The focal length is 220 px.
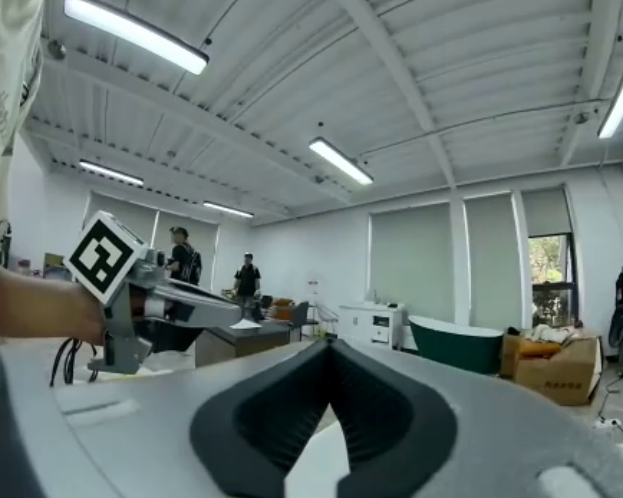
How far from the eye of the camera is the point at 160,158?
3.03 meters

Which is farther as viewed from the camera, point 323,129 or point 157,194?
point 157,194

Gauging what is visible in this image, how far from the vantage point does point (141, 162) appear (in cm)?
299.6

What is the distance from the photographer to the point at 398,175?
3.08m

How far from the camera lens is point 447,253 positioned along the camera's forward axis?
9.898ft

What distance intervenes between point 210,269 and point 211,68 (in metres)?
5.09

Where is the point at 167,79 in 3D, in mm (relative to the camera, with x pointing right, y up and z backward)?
(-1388, 1559, -1524)

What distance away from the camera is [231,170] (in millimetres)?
3386

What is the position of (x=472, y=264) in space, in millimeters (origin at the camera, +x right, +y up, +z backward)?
(2382, -256, -2735)

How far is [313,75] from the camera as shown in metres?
1.53

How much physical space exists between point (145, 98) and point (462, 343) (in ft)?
13.78

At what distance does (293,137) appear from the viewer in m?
2.42

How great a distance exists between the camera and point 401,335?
124.22 inches

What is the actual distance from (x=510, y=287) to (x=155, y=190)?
7048 millimetres

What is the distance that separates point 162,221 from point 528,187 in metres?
7.45

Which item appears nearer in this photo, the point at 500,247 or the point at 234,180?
the point at 500,247

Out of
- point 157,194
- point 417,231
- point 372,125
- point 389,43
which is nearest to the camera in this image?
point 389,43

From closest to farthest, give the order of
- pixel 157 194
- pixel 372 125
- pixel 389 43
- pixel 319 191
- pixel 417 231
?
pixel 389 43 < pixel 372 125 < pixel 417 231 < pixel 319 191 < pixel 157 194

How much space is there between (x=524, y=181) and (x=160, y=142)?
5304 mm

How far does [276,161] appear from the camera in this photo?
2670 millimetres

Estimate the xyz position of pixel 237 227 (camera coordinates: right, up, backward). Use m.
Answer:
(-2.038, 0.581, -5.849)

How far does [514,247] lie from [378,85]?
2832 mm

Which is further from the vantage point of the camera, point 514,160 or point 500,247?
point 500,247
